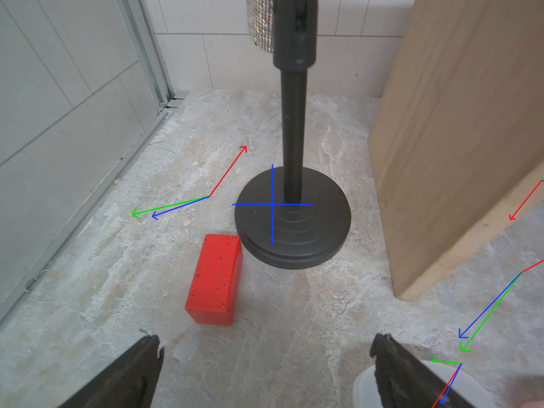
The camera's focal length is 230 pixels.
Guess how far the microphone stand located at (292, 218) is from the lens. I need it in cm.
20.4 cm

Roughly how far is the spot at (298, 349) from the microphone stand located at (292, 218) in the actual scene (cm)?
9.6 cm

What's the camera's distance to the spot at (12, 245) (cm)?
22.2 cm

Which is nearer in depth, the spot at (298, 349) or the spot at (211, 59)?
The spot at (298, 349)

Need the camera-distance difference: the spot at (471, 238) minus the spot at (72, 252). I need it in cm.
-9.4 cm

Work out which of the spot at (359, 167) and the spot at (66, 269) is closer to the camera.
The spot at (66, 269)

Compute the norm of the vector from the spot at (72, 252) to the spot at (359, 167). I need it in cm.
30.3 cm

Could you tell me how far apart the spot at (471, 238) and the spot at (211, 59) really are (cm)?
42.6 cm

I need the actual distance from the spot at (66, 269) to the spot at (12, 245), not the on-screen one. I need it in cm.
8.5 cm

